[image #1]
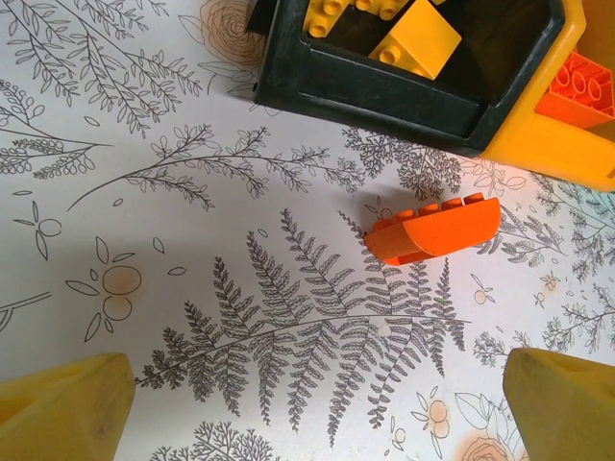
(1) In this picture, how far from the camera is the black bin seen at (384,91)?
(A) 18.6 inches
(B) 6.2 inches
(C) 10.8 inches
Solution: B
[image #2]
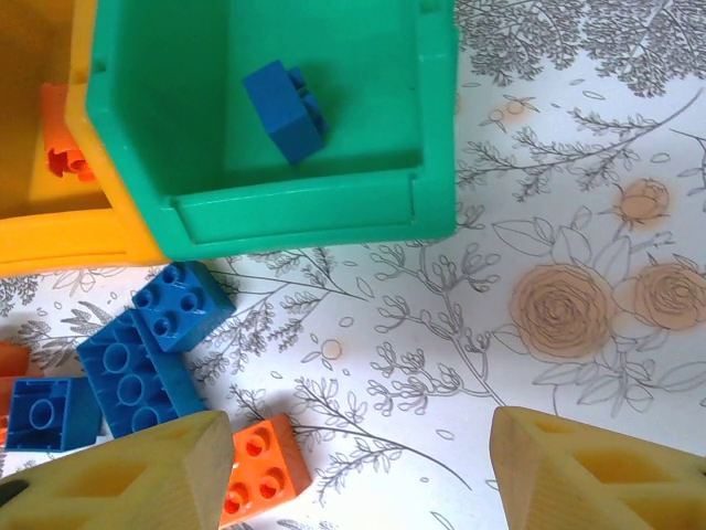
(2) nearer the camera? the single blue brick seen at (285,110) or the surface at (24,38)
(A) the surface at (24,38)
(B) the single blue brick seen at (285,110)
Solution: B
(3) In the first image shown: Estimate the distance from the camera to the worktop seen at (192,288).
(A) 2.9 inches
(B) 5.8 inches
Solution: B
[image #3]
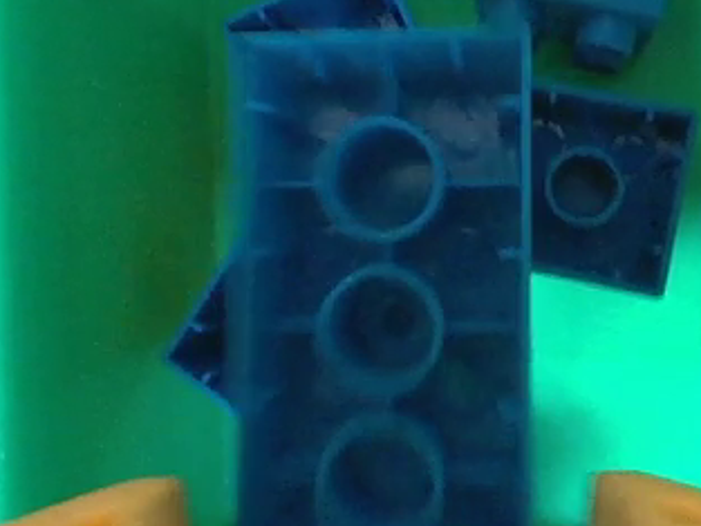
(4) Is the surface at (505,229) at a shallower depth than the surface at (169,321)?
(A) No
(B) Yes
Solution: B
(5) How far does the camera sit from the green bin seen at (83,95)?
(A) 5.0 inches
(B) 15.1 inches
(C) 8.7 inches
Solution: A
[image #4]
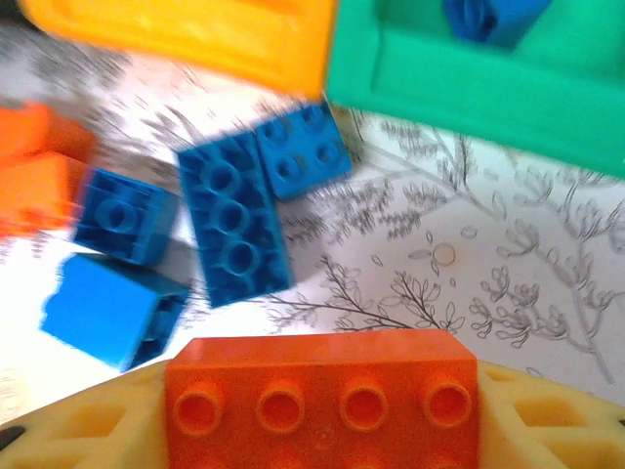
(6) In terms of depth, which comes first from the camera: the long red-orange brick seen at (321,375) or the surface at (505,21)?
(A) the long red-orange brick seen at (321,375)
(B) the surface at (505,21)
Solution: A
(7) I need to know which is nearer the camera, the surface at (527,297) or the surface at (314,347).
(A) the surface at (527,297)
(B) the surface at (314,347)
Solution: B
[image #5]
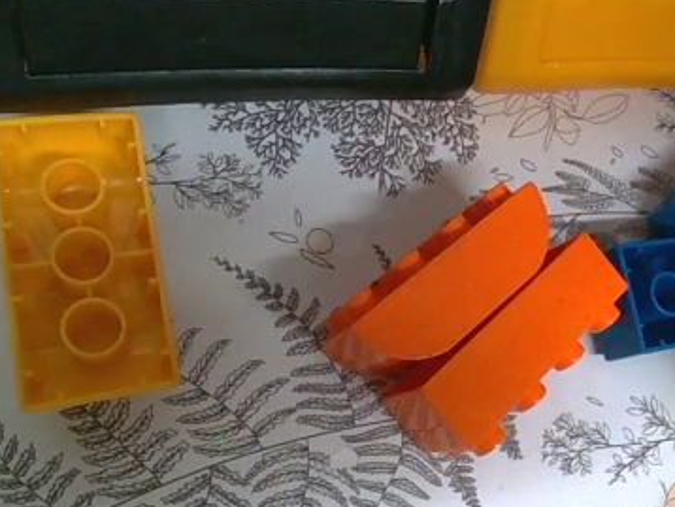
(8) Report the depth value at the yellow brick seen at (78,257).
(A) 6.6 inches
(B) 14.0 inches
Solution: A
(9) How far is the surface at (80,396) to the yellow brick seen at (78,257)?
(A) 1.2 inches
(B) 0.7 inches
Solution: A
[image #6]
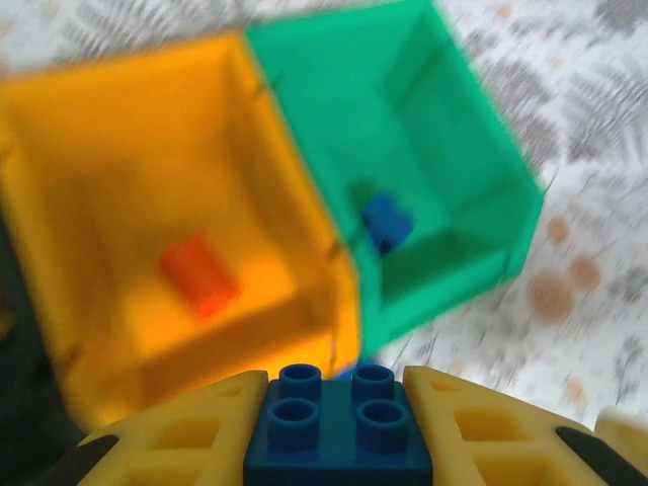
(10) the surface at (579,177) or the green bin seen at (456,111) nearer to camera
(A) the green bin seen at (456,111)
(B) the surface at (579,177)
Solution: A
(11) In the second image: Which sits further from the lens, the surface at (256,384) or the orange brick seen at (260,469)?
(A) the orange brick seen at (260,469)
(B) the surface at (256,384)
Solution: B
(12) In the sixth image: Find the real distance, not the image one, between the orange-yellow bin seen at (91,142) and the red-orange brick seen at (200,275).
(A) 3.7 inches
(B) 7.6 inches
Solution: A
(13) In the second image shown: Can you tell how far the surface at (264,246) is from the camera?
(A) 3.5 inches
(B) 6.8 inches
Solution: B
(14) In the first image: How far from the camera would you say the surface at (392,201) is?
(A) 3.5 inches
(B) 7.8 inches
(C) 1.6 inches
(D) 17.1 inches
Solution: B
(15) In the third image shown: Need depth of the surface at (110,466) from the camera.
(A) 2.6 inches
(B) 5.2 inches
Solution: B
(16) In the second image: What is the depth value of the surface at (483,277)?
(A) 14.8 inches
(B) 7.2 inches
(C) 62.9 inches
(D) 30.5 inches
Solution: B
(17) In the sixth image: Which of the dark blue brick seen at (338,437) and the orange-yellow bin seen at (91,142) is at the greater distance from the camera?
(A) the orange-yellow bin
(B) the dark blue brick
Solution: A
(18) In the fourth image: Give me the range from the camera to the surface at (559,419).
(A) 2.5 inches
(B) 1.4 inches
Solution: A
